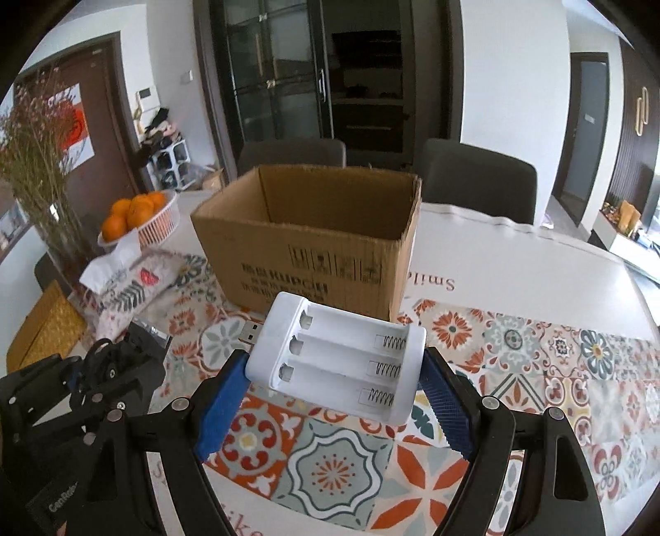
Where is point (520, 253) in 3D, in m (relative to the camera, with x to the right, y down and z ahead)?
(0.358, -0.059, 0.390)

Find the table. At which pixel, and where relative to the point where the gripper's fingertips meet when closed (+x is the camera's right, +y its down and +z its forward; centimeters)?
(536, 264), offset (37.8, -7.3, 23.6)

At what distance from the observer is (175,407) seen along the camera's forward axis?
0.067m

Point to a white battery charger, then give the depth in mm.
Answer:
(338, 359), 110 mm

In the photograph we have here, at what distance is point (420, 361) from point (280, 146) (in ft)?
2.329

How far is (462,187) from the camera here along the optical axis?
0.619m

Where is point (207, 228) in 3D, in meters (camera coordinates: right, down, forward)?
(-0.137, -0.061, 0.248)

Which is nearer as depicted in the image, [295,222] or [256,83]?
[295,222]

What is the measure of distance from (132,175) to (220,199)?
6.747ft

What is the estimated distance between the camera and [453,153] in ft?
1.956

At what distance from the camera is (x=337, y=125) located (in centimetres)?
283.6

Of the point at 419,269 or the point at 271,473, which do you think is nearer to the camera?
the point at 271,473

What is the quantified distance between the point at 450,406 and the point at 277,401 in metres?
0.215

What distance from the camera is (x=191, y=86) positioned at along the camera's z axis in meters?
1.156

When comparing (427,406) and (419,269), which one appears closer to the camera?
(427,406)

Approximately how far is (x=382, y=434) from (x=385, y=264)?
0.536 feet

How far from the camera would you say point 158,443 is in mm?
51

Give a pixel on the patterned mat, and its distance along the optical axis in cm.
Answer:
(515, 363), 24.4 cm

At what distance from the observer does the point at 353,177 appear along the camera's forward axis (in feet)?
0.979

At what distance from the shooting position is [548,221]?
1.319m
